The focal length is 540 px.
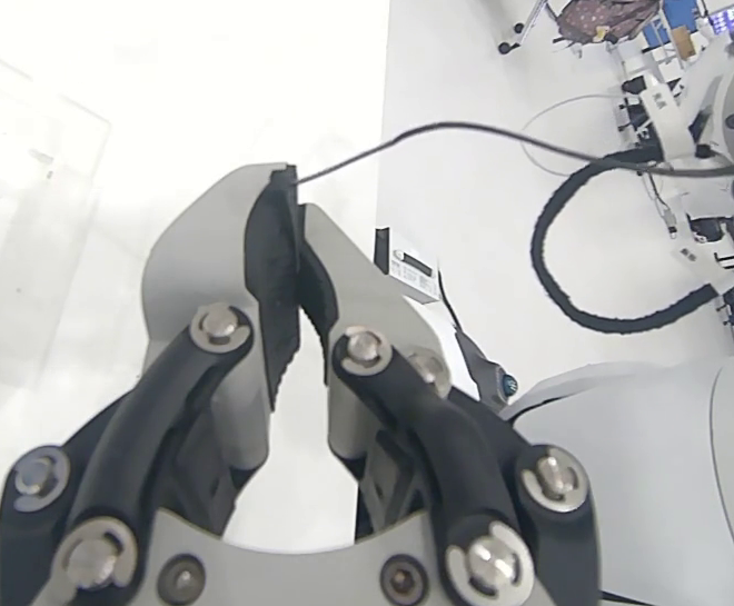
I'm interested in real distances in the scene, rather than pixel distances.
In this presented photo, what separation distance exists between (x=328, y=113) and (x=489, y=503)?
1.126 feet

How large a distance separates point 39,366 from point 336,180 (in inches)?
9.16

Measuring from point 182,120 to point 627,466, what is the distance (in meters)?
0.42

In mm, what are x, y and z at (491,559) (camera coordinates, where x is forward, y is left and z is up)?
(70, -14, -30)

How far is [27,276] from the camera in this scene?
0.631 feet

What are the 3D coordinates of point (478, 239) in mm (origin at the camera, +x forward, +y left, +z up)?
(2088, -424, 246)

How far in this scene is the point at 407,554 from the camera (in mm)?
71

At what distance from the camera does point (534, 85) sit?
2988mm

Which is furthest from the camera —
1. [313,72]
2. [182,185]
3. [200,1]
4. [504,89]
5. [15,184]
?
[504,89]

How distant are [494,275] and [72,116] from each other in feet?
6.58

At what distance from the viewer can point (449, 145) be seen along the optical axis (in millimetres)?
2087

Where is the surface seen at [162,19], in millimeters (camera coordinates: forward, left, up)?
(259, 111, 155)

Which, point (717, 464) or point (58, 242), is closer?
point (58, 242)

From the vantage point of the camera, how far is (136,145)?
0.784 ft

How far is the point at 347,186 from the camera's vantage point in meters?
0.38

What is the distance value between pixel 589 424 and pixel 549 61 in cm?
337.7

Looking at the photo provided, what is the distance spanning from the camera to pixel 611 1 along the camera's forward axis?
8.297 feet

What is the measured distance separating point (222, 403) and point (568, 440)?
489 mm

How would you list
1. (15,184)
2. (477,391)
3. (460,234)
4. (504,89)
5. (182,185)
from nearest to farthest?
(15,184), (182,185), (477,391), (460,234), (504,89)

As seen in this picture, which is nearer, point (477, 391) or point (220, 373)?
point (220, 373)

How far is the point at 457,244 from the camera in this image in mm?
1962

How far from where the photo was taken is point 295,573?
0.07 metres

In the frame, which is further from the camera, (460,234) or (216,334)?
(460,234)
